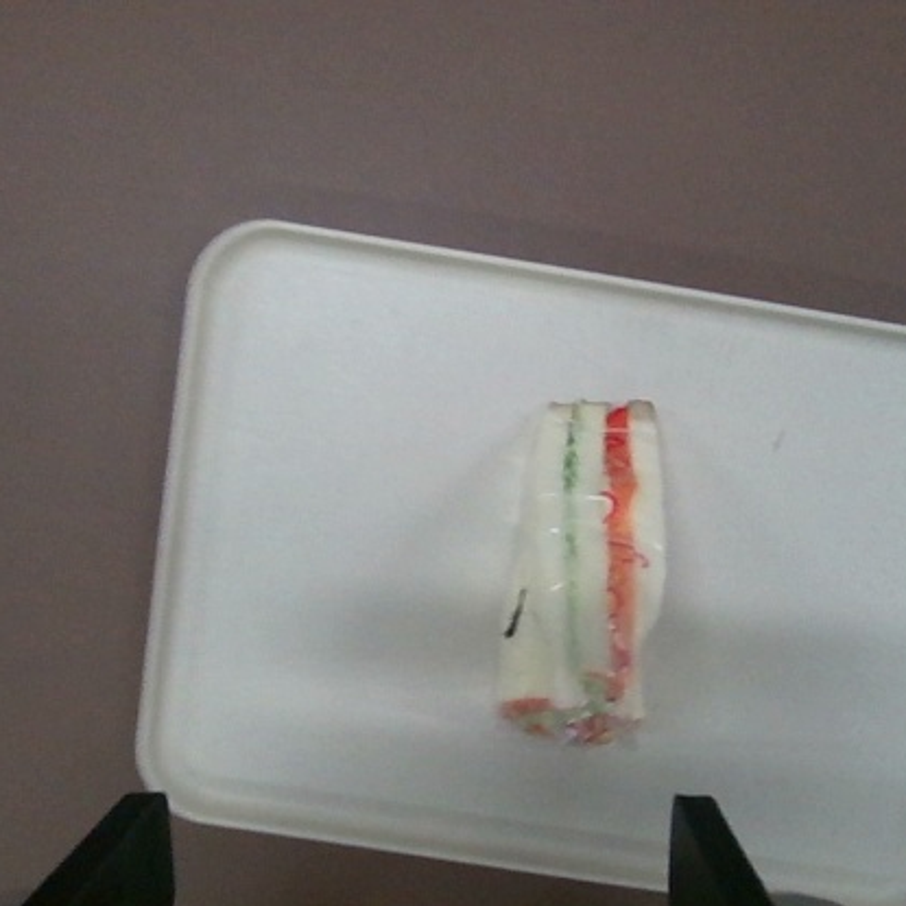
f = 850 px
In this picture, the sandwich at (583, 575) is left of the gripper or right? Right, as far as I can tell.
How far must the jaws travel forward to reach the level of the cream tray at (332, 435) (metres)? Around 0.219 m to go.
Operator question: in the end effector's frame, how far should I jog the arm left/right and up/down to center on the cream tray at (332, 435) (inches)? It's 2.2 in left and 2.4 in up.
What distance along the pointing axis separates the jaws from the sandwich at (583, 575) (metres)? 0.183 m along the approach axis.
